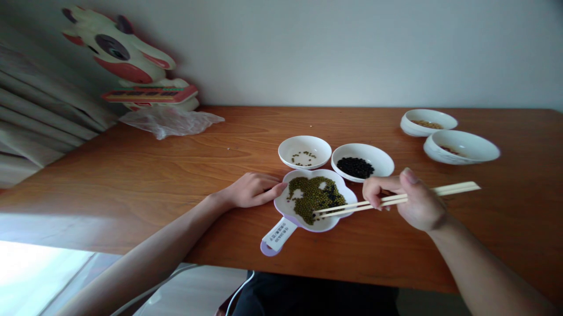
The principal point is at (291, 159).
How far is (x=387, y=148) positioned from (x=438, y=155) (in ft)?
0.326

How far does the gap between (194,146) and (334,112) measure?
0.484 m

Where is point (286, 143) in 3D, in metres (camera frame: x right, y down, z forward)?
(-0.012, -0.049, 0.322)

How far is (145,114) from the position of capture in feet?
1.365

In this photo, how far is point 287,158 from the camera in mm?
334

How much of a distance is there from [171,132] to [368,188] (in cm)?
52.3

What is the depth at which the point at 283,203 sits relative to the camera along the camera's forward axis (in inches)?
10.67

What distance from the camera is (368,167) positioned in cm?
31.0

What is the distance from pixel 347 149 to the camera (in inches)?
12.28

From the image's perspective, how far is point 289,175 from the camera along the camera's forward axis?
279 millimetres

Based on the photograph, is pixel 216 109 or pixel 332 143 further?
pixel 216 109

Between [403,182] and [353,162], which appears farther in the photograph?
[353,162]

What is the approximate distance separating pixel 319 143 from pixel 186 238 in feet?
1.074

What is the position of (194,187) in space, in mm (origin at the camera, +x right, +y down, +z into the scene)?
(-218, 87, 306)

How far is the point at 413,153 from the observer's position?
35.5cm

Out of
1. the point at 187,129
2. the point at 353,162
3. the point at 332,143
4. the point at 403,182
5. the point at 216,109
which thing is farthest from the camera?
the point at 216,109

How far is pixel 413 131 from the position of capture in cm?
36.9

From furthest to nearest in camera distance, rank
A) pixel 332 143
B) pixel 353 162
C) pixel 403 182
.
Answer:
pixel 332 143
pixel 353 162
pixel 403 182

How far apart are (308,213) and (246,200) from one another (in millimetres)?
119

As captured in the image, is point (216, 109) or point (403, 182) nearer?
point (403, 182)

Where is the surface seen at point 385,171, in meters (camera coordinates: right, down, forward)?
(0.182, 0.032, 0.266)

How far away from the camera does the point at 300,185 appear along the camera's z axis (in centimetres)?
29.3

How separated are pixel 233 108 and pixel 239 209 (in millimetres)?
527
